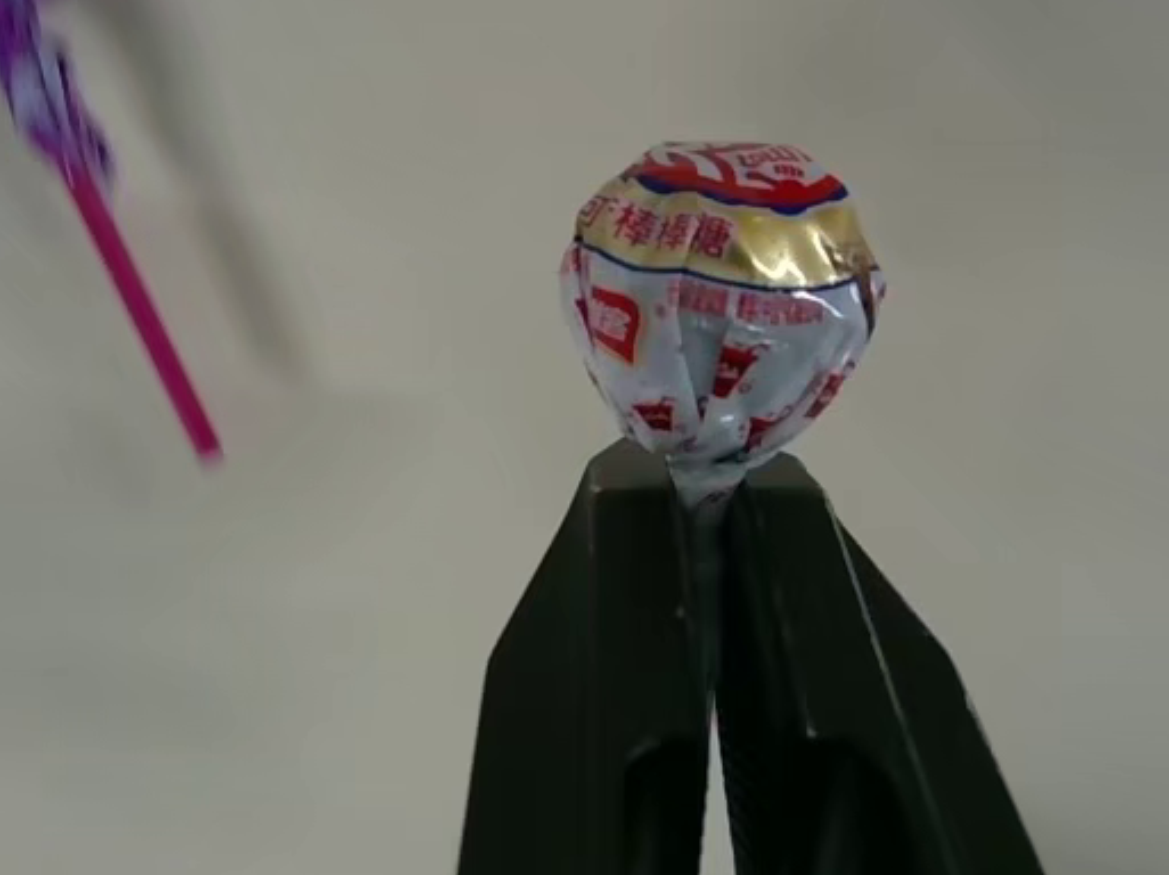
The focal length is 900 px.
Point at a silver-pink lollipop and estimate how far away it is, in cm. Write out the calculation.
Location: (723, 326)
Edge pixels: (598, 389), (851, 195)
Apparent size = sqrt((851 - 598)^2 + (389 - 195)^2) = 319 px
True size ≈ 2.8 cm
Distance from the camera = focal length * true size / apparent size = 900 * 2.8 / 319 = 7.9 cm
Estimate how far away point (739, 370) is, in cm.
7.5
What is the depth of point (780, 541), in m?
0.076
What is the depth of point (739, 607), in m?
0.075
